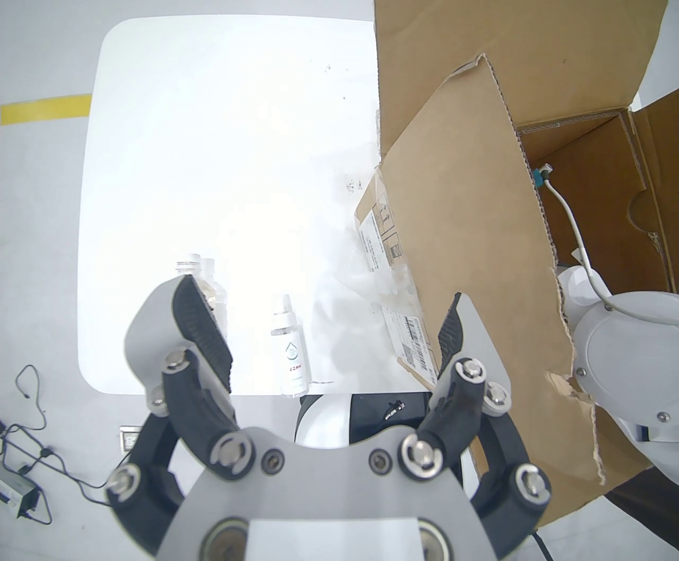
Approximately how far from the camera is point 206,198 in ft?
1.22

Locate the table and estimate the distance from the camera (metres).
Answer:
(211, 133), 0.372 metres

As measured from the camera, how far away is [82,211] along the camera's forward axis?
14.09 inches

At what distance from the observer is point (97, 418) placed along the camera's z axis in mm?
881

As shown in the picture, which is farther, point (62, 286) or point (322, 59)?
point (62, 286)

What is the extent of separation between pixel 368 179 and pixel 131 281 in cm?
38.5

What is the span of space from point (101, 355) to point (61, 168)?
109.4cm

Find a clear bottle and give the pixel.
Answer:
[209,287]

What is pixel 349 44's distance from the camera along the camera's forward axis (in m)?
0.39

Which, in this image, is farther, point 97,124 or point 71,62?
point 71,62

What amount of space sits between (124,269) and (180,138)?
0.21 metres

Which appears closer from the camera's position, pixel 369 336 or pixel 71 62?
pixel 369 336

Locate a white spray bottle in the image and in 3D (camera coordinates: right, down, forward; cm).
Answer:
(290, 346), at (-5.3, 8.6, 34.5)

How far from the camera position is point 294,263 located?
0.38m

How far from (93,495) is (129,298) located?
1.12 meters

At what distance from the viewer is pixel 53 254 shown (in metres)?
0.90

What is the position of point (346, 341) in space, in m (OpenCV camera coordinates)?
(0.025, 0.088, 0.383)

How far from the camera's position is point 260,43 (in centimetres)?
37.8

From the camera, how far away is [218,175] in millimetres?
372

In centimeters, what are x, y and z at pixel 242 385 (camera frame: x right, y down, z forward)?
(-12.9, 15.1, 37.1)
